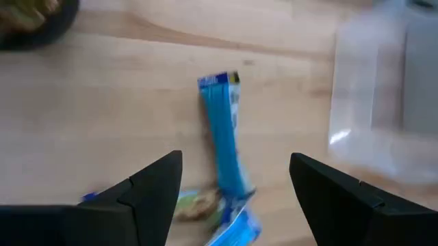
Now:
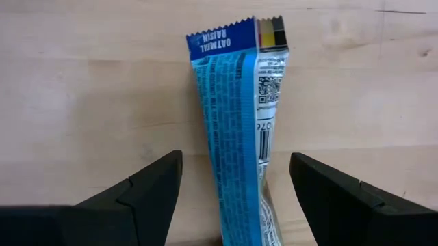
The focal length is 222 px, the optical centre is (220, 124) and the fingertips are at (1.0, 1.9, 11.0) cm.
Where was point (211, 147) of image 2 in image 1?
[212, 130]
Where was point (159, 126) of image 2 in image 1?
[185, 119]
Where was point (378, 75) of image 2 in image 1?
[280, 95]
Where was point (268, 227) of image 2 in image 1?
[241, 173]
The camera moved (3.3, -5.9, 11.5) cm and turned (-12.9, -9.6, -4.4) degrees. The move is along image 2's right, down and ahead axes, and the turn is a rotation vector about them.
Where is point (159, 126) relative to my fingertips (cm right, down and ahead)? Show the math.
In image 1: (185, 119)
Lens distortion: small
Without the rotation = (185, 119) rotated by (12.9, 9.6, 4.4) degrees = (225, 67)
Shift in x = 225 − 159 = 66 px
Pixels from centre = 225 − 220 = 5 px
Depth = (focal length × move right − pixels from centre × move ahead) ÷ shift = (222 × 3.3 − 5 × 11.5) ÷ 66 = (732.6 − 57.5) ÷ 66 = 675.1 ÷ 66 = 10.2 cm
Right of the camera = (x − centre x) × depth ÷ focal length = (159 − 220) × 10.2 ÷ 222 = -2.8 cm
Down from the camera = (y − centre y) × depth ÷ focal length = (126 − 124) × 10.2 ÷ 222 = 0.1 cm
From the fingertips = (right, down, depth) − fingertips = (-2.8, 0.1, 10.2) − (1.0, 1.9, 11.0) = (-3.8, -1.8, -0.8) cm
If I closed now, would that point be between the fingertips? no
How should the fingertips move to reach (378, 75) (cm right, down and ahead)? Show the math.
In image 1: (280, 95)
Lens distortion: small
Without the rotation = (280, 95) rotated by (12.9, 9.6, 4.4) degrees = (332, 45)
Shift in x = 332 − 378 = -46 px
Pixels from centre = 332 − 220 = 112 px
Depth = (focal length × move right − pixels from centre × move ahead) ÷ shift = (222 × 3.3 − 112 × 11.5) ÷ (-46) = (732.6 − 1288) ÷ (-46) = -555.4 ÷ (-46) = 12.1 cm
Right of the camera = (x − centre x) × depth ÷ focal length = (378 − 220) × 12.1 ÷ 222 = 8.6 cm
Down from the camera = (y − centre y) × depth ÷ focal length = (75 − 124) × 12.1 ÷ 222 = -2.7 cm
From the fingertips = (right, down, depth) − fingertips = (8.6, -2.7, 12.1) − (1.0, 1.9, 11.0) = (7.6, -4.6, 1.1) cm
If I closed now, would that point be between the fingertips? no
